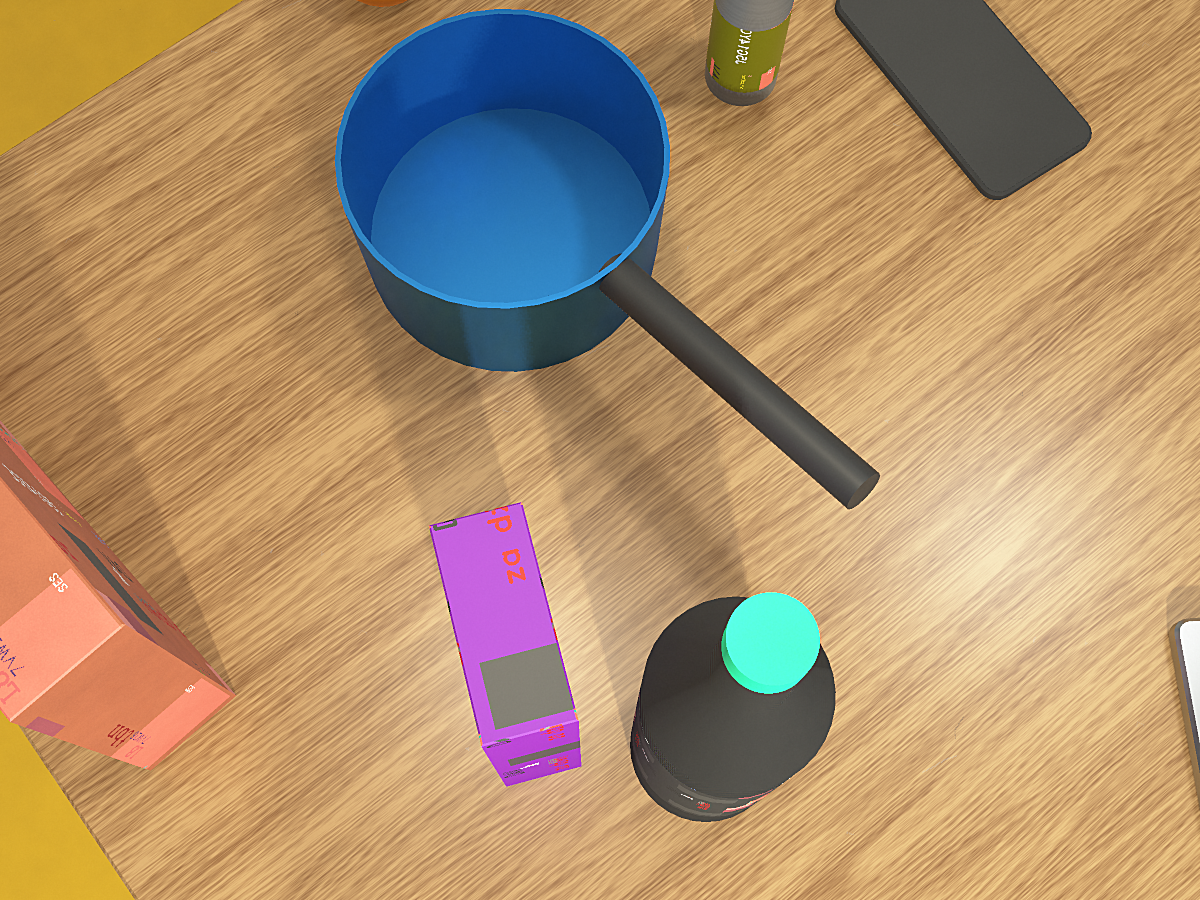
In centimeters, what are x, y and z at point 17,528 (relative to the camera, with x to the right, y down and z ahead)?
(-23.2, 3.1, 59.6)

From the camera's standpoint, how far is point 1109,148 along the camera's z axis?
2.844 ft

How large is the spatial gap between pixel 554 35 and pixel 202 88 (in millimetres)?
224

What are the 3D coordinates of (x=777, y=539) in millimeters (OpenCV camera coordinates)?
(94, 48, 795)

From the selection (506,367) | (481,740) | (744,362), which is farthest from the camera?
(506,367)

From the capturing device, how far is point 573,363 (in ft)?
2.706

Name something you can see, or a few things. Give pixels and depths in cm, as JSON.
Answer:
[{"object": "bottle", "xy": [731, 705], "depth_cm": 52.6}]

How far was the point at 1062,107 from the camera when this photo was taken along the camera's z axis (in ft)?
2.840

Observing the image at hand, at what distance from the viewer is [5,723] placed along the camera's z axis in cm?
143.5

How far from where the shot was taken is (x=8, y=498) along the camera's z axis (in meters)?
0.599

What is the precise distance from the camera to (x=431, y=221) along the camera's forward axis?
0.846 m

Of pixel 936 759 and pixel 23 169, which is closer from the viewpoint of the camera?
pixel 936 759

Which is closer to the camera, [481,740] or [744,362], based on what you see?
[481,740]

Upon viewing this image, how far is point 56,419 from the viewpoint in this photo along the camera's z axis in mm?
813

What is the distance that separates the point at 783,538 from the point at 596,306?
15.9 centimetres

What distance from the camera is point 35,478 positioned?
2.394ft

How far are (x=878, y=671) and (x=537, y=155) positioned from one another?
34.7 cm

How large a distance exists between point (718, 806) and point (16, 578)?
307 millimetres
